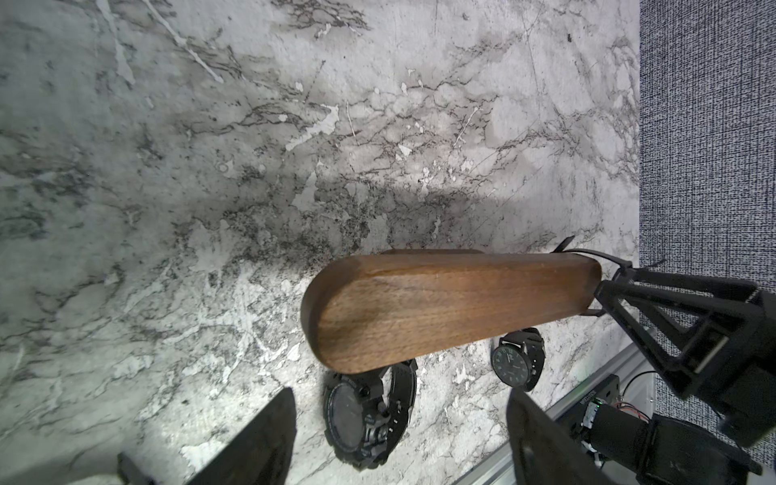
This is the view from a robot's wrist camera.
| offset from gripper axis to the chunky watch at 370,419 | left 15 millimetres / down 66 millimetres |
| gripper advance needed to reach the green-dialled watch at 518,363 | 127 millimetres |
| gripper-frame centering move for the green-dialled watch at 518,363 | right 121 millimetres / down 128 millimetres |
